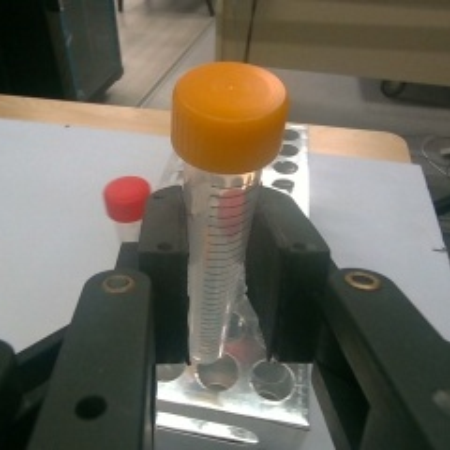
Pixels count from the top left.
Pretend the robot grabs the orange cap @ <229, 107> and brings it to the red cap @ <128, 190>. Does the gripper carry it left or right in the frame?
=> left
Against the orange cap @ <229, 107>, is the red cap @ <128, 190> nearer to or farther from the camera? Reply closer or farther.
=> farther
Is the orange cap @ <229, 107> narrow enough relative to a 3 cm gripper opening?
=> yep
